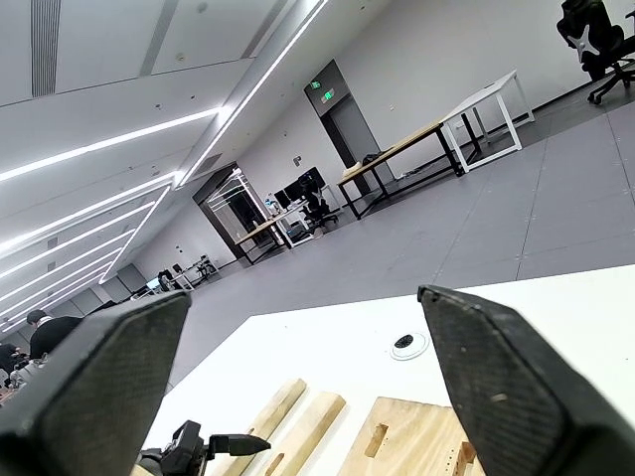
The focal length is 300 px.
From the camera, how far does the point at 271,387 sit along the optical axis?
0.530 meters

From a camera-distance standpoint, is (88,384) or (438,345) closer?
(88,384)

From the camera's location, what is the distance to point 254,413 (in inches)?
19.06

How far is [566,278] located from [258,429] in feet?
1.441

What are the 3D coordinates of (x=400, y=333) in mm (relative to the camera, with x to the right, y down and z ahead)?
(128, 147, 452)

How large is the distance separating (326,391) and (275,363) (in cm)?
20.1

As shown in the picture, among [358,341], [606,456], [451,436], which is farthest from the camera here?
[358,341]

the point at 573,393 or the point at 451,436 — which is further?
the point at 451,436

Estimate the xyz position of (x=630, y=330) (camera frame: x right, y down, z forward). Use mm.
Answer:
(280, 82, 264)

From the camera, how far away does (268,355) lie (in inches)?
25.59

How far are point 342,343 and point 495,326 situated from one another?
49.0cm

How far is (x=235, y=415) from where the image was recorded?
51.3 centimetres

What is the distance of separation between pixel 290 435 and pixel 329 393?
72 mm

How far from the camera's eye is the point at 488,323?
0.210 feet

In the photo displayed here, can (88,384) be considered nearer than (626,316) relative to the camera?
Yes

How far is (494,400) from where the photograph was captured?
0.202 ft

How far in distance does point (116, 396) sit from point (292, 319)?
0.711 metres

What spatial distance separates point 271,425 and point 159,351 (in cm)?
41.0

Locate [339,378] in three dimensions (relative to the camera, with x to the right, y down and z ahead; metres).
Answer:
(0.033, 0.212, 0.439)

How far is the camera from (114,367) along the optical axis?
0.058 m

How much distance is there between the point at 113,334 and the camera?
0.196 feet

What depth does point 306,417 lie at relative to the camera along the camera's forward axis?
1.232ft

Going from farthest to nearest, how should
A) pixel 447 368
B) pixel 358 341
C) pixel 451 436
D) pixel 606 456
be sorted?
pixel 358 341 > pixel 451 436 > pixel 447 368 > pixel 606 456
